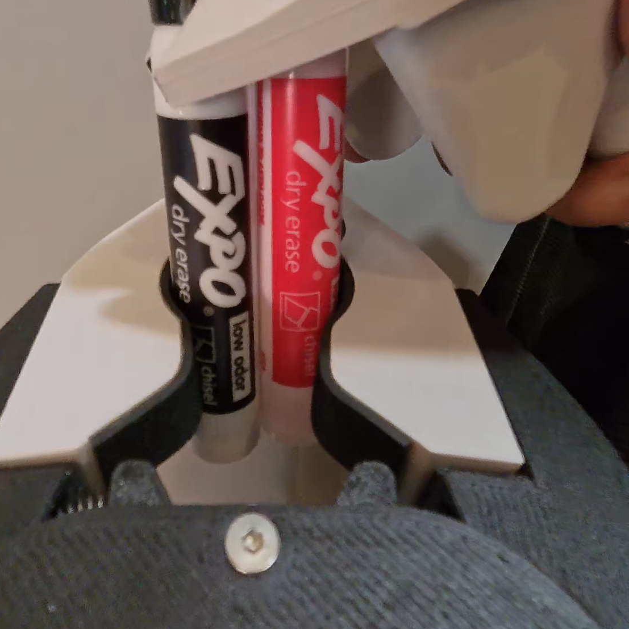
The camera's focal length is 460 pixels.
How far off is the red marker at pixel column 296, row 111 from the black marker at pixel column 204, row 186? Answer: ~2cm
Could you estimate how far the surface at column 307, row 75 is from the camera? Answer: ~7cm
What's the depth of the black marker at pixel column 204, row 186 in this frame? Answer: ~8cm
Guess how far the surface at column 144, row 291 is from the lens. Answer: ~9cm
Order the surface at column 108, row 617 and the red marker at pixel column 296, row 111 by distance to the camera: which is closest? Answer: the surface at column 108, row 617
